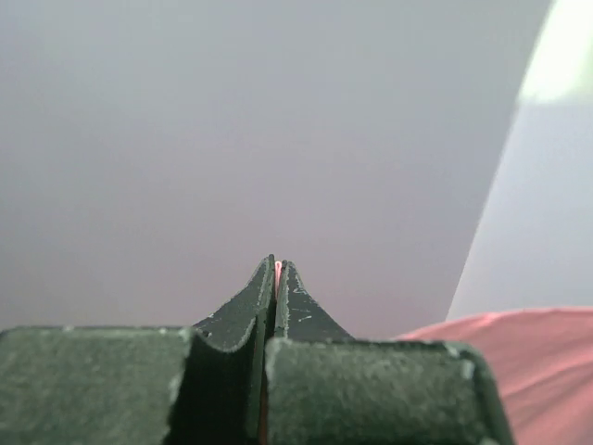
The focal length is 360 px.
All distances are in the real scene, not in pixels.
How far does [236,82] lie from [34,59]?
297mm

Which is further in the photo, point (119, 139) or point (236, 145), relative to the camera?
point (236, 145)

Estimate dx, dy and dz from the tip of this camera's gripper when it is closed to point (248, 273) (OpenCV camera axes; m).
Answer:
(-0.087, 0.079, 0.580)

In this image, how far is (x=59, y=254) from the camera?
0.58 m

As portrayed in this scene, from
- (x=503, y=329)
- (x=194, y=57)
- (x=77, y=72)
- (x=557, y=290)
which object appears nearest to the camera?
(x=503, y=329)

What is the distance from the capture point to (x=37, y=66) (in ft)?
1.69

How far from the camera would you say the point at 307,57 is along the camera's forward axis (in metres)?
0.67

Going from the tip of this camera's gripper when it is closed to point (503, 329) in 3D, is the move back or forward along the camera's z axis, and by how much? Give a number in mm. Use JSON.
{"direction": "forward", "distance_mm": 244}

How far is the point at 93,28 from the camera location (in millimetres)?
531

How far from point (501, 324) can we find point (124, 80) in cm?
62.4

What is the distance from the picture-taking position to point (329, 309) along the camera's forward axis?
84.7 centimetres

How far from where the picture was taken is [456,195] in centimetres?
92.2

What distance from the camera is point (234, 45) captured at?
24.25 inches

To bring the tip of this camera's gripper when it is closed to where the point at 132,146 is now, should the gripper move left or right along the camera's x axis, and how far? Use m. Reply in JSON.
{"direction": "left", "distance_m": 0.262}

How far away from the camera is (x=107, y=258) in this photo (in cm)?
60.9

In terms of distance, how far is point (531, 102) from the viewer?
2.866 feet

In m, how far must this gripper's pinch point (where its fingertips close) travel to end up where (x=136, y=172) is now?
0.53

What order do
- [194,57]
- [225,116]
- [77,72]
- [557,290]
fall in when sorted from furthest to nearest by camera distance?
[557,290], [225,116], [194,57], [77,72]

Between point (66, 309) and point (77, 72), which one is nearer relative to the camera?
point (77, 72)

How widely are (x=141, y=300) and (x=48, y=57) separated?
0.41 m

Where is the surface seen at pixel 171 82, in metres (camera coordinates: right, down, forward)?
(-0.204, -0.236, 0.595)

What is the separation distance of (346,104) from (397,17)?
0.672 feet

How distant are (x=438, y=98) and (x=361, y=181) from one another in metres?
0.26

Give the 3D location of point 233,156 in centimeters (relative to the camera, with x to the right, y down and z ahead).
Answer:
(-11.3, -12.6, 66.7)

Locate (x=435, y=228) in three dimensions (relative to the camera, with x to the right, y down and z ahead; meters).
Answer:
(0.361, 0.009, 0.927)

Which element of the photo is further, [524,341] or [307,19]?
[307,19]

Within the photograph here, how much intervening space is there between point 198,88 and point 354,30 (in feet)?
1.07
